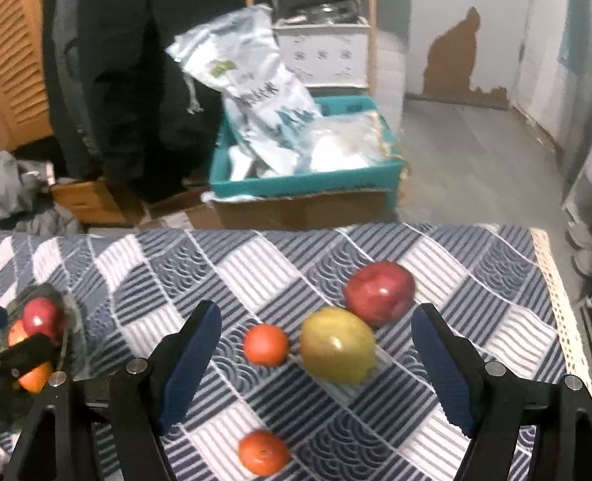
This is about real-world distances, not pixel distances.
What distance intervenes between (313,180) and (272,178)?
7.1cm

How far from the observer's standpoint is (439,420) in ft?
0.79

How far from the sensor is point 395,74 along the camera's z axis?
0.94m

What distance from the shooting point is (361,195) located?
54.8 cm

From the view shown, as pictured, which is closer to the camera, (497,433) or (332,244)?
(497,433)

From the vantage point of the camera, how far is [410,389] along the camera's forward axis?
0.27 m

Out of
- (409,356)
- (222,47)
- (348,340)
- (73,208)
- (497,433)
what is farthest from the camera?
(73,208)

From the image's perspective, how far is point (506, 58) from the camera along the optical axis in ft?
3.68

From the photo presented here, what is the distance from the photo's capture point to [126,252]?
1.274 feet

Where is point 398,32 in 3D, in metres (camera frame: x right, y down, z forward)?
(0.340, -0.711, 0.808)

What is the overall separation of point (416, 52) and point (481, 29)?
0.40 m

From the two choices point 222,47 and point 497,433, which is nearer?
point 497,433

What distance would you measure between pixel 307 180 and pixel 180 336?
45.0 centimetres

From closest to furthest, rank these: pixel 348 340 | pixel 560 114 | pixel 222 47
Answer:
pixel 348 340, pixel 222 47, pixel 560 114

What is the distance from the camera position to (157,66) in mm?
511

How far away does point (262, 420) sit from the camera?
0.874ft

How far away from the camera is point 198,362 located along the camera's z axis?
3.57 inches

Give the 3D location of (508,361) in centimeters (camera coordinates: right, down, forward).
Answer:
(23.3, 13.9, 25.4)

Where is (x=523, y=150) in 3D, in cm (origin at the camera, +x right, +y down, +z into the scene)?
(109.7, -42.8, 110.0)

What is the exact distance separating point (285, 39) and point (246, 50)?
141 mm

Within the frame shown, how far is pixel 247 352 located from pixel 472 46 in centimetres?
170.7

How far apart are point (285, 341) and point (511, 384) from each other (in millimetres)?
248

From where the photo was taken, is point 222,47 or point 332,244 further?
point 222,47
